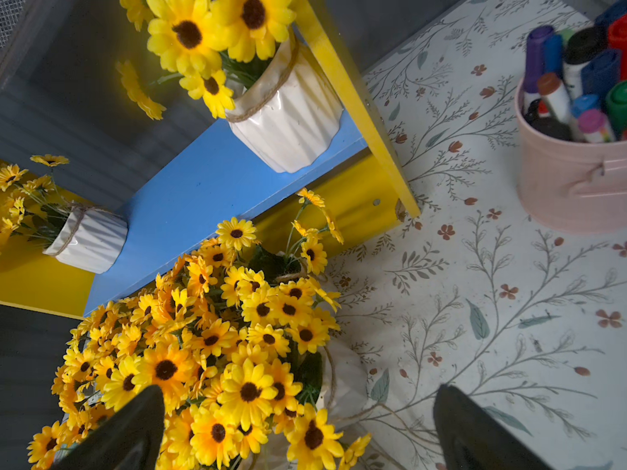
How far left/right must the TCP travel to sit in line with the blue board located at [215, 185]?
0.115 m to the left

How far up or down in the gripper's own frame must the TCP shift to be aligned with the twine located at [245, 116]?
0.073 m up

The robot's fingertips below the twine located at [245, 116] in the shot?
Yes

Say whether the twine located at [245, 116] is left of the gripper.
Yes

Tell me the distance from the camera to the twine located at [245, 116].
About 0.219 m

